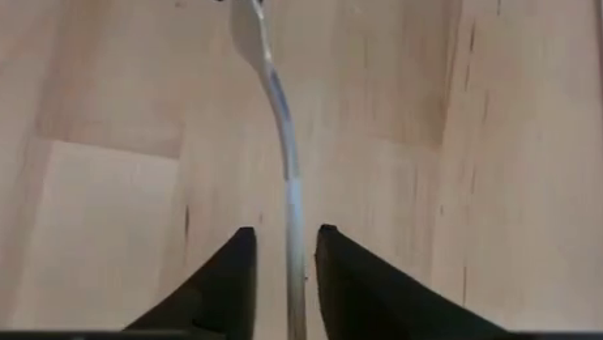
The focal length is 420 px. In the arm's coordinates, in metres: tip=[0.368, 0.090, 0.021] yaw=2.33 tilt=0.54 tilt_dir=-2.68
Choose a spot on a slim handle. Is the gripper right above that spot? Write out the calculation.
Slim handle: at (285, 156)
Going straight down, the gripper lands at: (267, 241)
Gap right in the image ≈ 0.006 m
Gap up in the image ≈ 0.028 m
Image right, in the arm's axes = (cos(yaw), sin(yaw)) = (cos(2.33), sin(2.33)) = (-0.688, 0.725)
Image up, in the arm's axes = (-sin(yaw), cos(yaw)) = (-0.725, -0.688)
Move = gap right · image right + gap up · image up = 0.006 · (-0.688, 0.725) + 0.028 · (-0.725, -0.688) = (-0.024, -0.015) m
Goal = tip + move = (0.368, 0.090) + (-0.024, -0.015) = (0.344, 0.075) m
Length of the move = √((-0.024)² + (-0.015)²) = 0.028 m
Lined up (within 0.02 m)? 0.028 ≥ 0.02, so no
